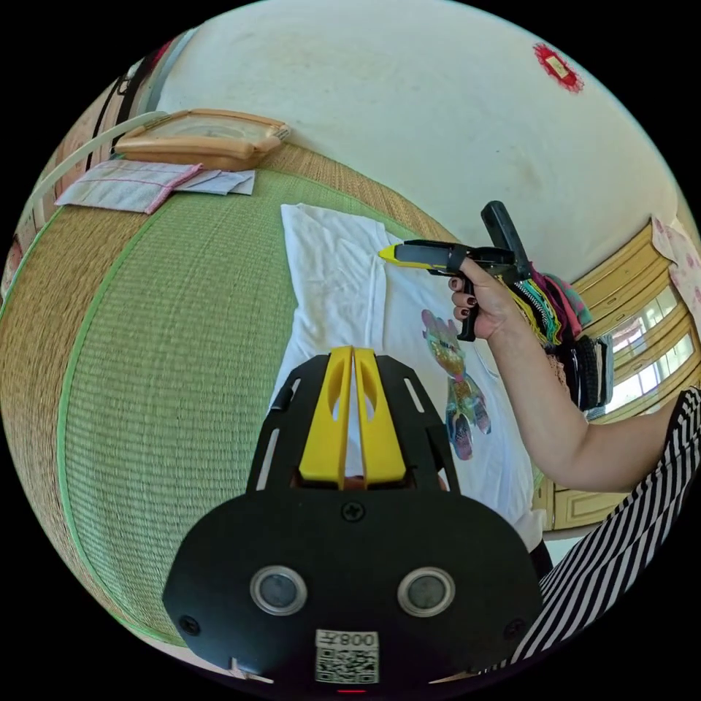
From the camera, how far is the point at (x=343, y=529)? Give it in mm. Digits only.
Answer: 43
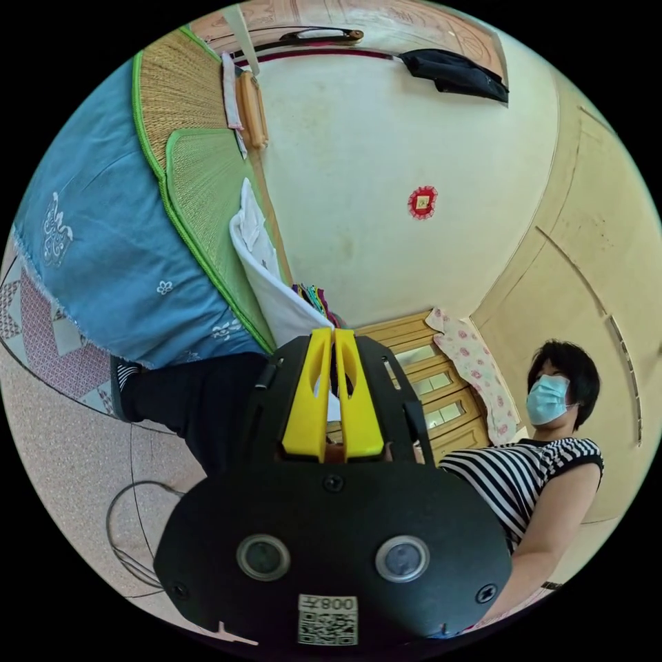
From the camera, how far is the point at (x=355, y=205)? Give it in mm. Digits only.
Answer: 1438
